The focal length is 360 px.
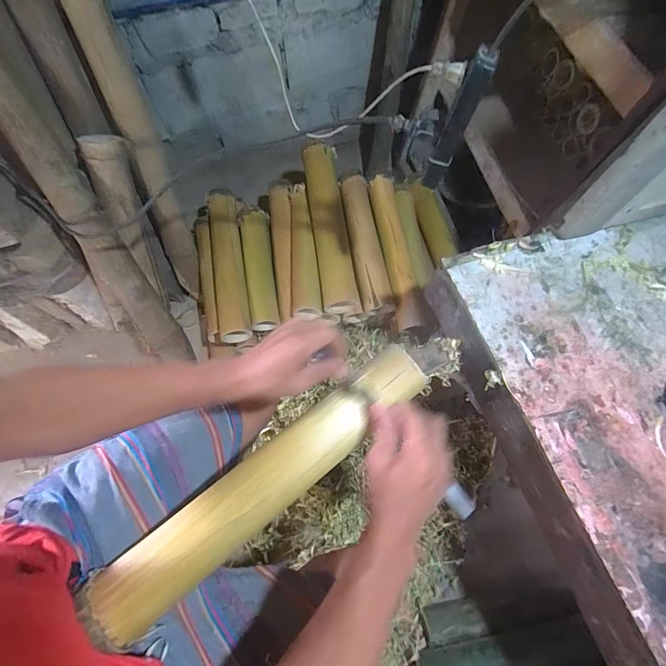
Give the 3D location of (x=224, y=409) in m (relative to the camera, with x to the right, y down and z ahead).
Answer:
(-0.165, 0.116, 0.549)

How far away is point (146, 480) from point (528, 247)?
0.632 m

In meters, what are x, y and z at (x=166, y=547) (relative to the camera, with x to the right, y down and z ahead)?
(-0.174, 0.224, 0.376)

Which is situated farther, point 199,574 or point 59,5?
point 59,5

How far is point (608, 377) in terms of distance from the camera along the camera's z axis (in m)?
0.466

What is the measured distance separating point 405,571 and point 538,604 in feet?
2.146

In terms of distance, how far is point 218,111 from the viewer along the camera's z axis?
3.460 ft

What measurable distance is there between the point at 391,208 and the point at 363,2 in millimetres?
547

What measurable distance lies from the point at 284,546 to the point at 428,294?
663 millimetres

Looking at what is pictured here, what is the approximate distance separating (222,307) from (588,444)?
32.94 inches

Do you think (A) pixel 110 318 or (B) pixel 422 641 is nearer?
(B) pixel 422 641

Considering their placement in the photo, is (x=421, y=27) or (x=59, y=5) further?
(x=421, y=27)

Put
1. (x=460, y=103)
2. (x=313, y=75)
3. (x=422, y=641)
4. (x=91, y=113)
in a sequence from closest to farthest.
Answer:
(x=460, y=103), (x=91, y=113), (x=422, y=641), (x=313, y=75)

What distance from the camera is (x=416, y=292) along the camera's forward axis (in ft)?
2.763

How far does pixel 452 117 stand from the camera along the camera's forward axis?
1.264ft

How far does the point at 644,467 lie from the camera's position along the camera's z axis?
0.424 meters

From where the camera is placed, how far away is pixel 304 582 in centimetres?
50.0

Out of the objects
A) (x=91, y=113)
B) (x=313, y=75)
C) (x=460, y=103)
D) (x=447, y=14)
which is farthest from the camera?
(x=313, y=75)

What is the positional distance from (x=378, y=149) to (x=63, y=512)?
3.882 feet

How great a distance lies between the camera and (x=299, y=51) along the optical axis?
98.4 centimetres

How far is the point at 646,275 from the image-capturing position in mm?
531

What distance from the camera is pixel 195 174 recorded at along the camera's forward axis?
1.142m

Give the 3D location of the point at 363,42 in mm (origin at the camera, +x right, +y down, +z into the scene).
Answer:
(85, -821, 1019)
